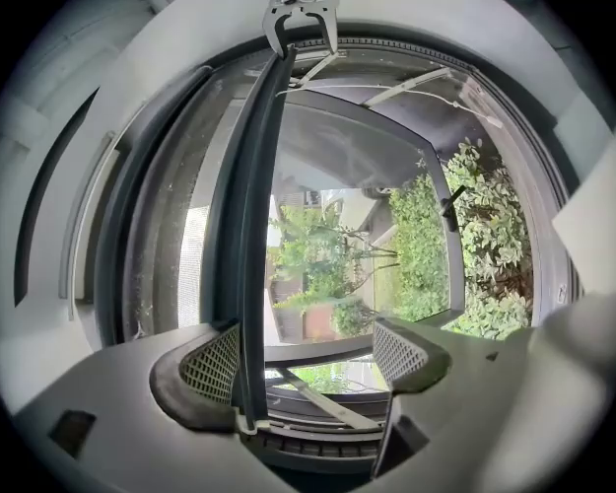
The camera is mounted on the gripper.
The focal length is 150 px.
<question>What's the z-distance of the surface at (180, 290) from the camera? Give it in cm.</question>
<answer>about 20.3 cm</answer>
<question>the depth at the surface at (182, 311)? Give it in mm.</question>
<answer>about 199 mm</answer>
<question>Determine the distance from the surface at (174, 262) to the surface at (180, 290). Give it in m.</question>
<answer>about 0.048 m</answer>
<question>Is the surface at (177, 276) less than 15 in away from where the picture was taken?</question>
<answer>yep</answer>
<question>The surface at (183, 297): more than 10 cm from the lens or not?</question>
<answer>yep</answer>
